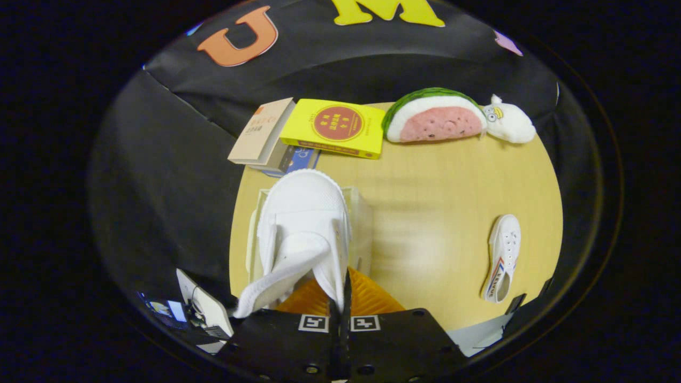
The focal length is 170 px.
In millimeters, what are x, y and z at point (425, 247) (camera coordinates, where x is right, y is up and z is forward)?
(182, -139, 321)

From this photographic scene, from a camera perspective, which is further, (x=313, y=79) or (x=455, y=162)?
(x=313, y=79)

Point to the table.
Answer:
(504, 255)

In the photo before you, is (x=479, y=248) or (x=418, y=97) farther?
(x=418, y=97)

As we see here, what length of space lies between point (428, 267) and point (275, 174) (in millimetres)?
485

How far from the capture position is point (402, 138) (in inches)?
15.56

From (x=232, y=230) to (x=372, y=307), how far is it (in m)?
0.556

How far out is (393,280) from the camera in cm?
31.5

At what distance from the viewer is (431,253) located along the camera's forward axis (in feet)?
1.022

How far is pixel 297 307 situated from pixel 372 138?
0.419 metres

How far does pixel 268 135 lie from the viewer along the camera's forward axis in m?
0.421

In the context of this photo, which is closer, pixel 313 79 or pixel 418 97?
pixel 418 97

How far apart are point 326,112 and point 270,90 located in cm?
33.2

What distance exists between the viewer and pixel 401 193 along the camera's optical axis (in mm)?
387

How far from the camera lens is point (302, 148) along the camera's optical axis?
0.469 m

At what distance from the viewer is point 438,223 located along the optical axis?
0.332 metres

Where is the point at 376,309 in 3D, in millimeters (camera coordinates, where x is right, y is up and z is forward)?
(19, -77, 73)

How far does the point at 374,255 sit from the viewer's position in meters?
0.349
